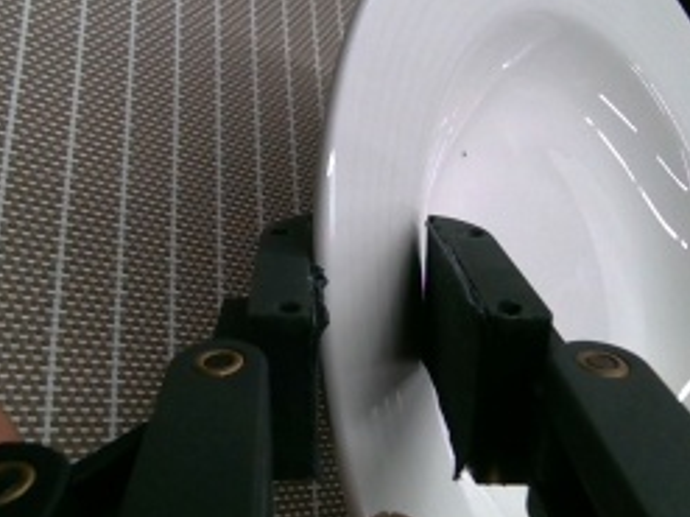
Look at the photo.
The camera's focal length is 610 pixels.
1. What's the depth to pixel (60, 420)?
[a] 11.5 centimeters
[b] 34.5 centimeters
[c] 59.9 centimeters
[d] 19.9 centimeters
[a]
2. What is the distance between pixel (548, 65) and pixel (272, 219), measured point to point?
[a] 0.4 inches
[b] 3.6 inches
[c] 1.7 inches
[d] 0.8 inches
[b]
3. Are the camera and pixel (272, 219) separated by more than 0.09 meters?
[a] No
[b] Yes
[b]
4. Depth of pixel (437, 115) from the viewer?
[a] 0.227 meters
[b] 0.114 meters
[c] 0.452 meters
[b]
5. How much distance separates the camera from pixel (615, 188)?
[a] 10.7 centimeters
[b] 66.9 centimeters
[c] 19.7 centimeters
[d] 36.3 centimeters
[c]
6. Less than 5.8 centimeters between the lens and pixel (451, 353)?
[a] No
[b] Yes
[a]
